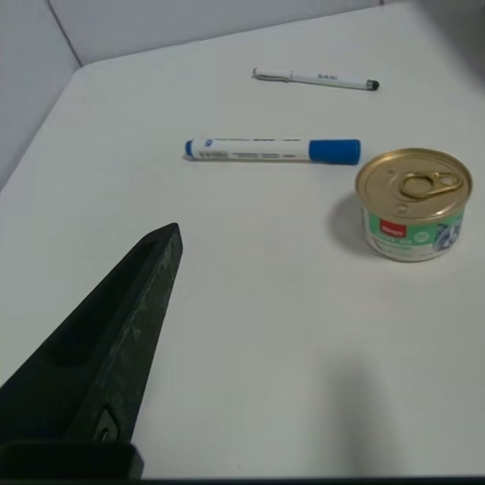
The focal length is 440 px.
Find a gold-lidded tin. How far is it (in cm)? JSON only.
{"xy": [414, 201], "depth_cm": 24.0}
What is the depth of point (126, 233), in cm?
31.4
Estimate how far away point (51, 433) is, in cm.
6.2
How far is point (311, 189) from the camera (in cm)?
31.2
